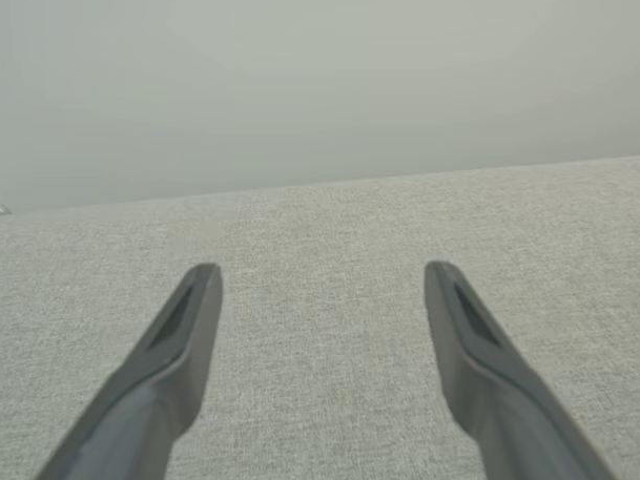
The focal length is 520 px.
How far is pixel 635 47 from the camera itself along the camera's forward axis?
1.907ft

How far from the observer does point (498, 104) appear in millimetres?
608

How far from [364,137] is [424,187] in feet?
0.788

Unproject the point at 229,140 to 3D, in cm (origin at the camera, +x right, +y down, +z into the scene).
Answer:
(-10.9, -12.2, 61.5)

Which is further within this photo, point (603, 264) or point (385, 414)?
point (603, 264)

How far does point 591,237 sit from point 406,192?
0.426 feet

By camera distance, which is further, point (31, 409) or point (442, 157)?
point (442, 157)

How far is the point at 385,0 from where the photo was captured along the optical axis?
53.7cm

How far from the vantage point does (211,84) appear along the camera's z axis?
22.69 inches

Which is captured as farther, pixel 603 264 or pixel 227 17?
pixel 227 17

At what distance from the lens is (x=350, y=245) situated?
319mm

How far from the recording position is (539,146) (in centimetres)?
64.2

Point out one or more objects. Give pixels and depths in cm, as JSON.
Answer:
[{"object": "pale wall", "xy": [366, 20], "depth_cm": 54.7}]

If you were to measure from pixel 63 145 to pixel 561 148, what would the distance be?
61.4 cm

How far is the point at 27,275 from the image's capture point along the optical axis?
0.310 m

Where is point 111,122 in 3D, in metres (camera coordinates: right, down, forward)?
(-0.246, -0.141, 0.595)

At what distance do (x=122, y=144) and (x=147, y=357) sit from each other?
59.1 centimetres

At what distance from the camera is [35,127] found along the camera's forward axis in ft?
1.948
